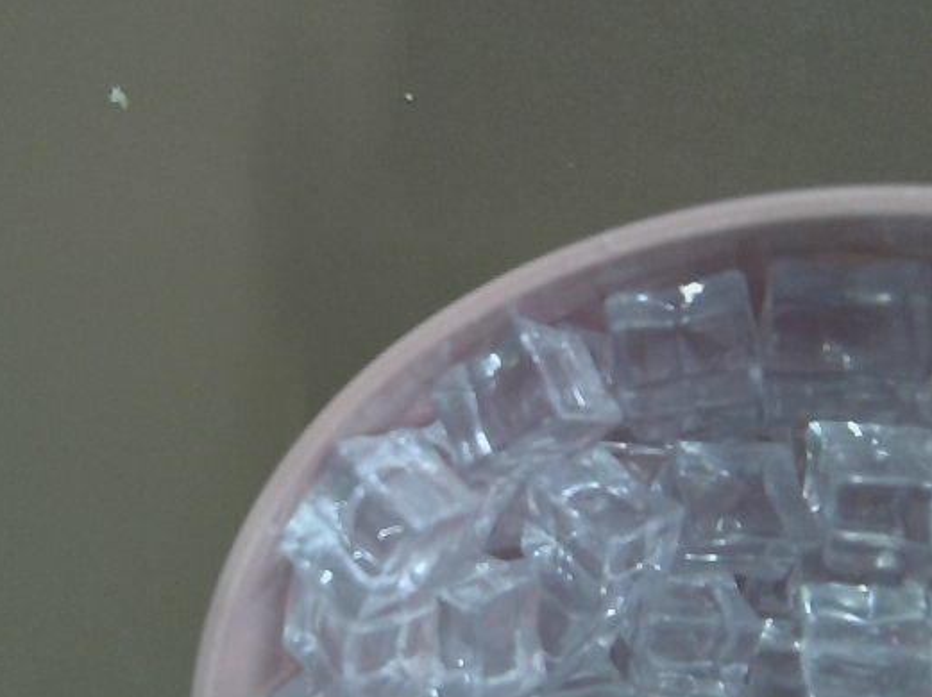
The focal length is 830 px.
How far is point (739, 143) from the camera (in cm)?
19.3
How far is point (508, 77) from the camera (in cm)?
20.4
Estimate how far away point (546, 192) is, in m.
0.207
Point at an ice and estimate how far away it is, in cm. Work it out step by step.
Location: (686, 360)
Endpoints: (613, 369), (757, 350)
Size in pixels = √((757 - 613)² + (369 - 350)²) = 145 px
True size ≈ 2.5 cm
Depth = focal length · true size / size in pixels = 830 · 2.5 / 145 = 14.3 cm
